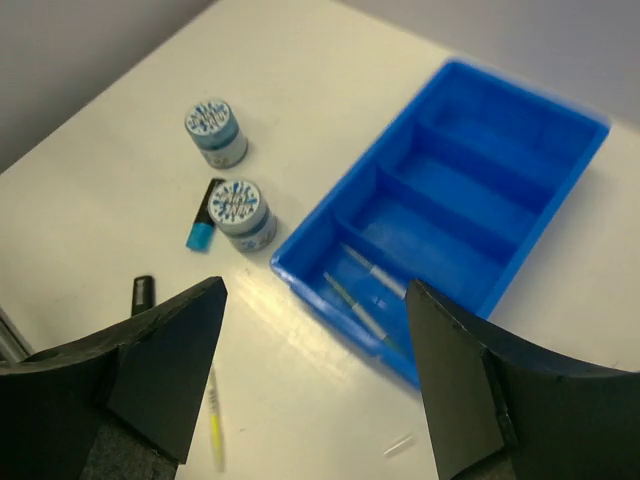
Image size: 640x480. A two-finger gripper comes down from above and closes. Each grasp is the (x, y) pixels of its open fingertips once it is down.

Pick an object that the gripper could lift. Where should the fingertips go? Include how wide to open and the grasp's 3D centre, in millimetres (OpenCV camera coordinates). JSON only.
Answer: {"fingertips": [[188, 147], [244, 118]], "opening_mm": 84, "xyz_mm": [-152, -141, 531]}

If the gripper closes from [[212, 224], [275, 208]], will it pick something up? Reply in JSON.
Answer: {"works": true}

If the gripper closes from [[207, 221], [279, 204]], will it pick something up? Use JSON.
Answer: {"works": true}

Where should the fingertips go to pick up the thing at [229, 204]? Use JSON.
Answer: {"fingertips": [[213, 235], [273, 196]]}

